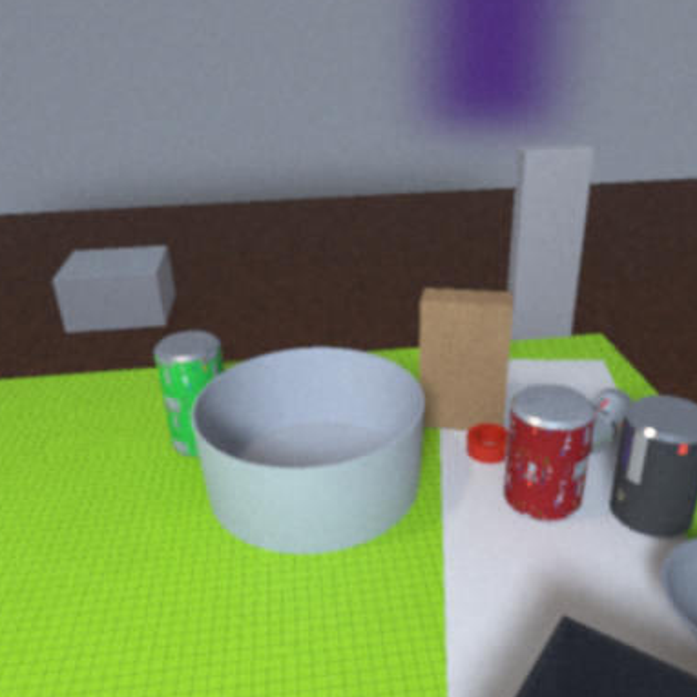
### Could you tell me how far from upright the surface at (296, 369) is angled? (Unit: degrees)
2

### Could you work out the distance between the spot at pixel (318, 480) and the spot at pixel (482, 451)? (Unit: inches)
8.4

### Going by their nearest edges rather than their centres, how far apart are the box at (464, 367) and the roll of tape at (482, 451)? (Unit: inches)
0.4

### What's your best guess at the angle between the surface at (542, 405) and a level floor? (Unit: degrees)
0

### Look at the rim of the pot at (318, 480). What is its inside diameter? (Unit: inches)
8.5

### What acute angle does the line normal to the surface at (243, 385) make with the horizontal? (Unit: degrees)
2

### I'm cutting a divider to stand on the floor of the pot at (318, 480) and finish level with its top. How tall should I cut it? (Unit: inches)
3.6

